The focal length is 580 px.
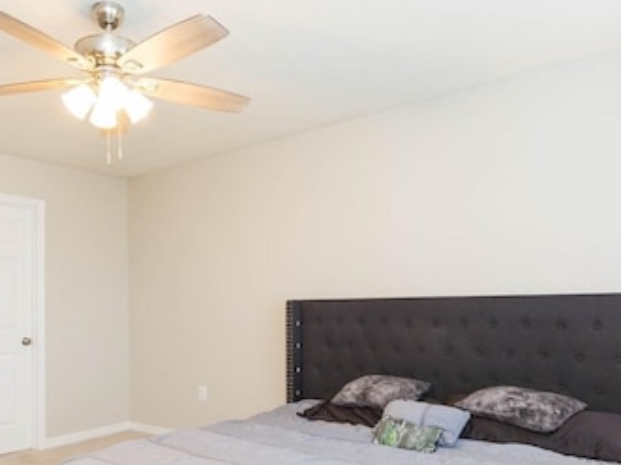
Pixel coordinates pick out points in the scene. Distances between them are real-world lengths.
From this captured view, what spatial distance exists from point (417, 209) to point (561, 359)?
3.93ft

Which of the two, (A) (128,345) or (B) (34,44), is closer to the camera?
(B) (34,44)

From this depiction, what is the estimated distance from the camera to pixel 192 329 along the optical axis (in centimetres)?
484

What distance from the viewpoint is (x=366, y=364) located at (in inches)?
151

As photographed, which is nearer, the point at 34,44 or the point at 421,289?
the point at 34,44

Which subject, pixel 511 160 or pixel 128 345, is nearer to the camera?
pixel 511 160

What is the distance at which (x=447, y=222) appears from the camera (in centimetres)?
378

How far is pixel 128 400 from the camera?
5.19 meters

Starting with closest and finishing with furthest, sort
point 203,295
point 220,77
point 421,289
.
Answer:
point 220,77 → point 421,289 → point 203,295

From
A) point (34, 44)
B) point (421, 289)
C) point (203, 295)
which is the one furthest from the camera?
point (203, 295)

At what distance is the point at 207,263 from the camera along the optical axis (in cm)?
481

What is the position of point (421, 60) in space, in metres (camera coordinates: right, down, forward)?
(0.53, -0.87, 3.25)

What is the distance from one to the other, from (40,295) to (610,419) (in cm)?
398

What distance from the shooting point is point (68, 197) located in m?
4.84

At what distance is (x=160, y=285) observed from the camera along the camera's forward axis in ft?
16.7

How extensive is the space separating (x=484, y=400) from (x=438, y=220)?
1.18m

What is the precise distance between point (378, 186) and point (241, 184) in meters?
1.18

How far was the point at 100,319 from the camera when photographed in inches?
198

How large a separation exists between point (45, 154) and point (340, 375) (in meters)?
2.89

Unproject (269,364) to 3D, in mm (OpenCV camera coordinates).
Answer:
(-329, 1027, 4404)

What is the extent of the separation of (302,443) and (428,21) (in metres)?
2.03

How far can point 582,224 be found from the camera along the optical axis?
3.39 metres

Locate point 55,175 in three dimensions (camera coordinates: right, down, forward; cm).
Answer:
(-221, -51, 475)
